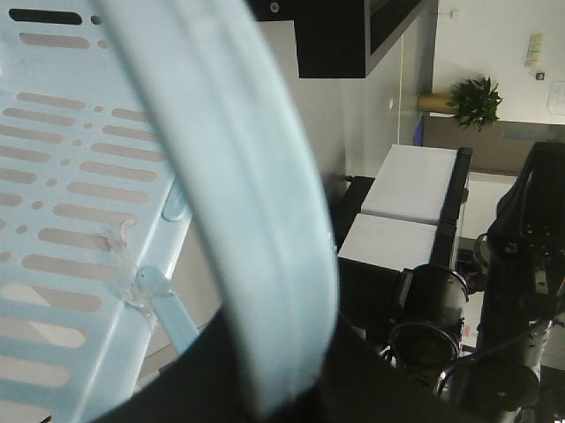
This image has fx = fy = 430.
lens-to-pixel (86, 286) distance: 8.9 inches
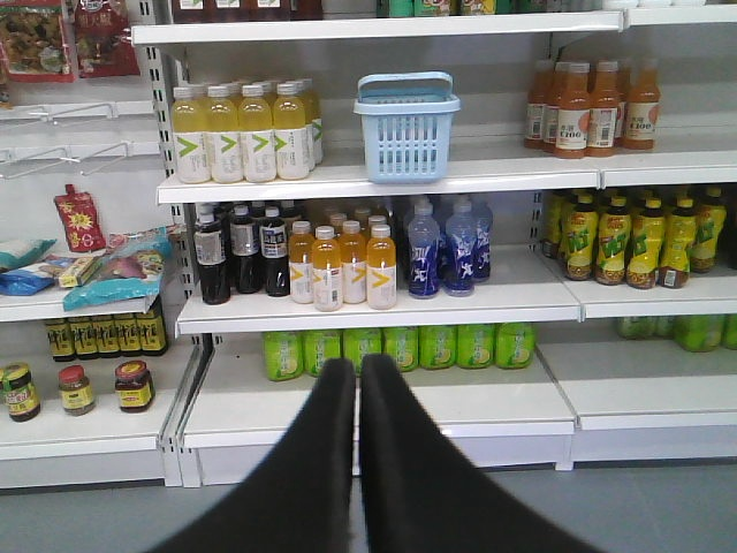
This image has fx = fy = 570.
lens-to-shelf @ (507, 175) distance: 44.7 inches
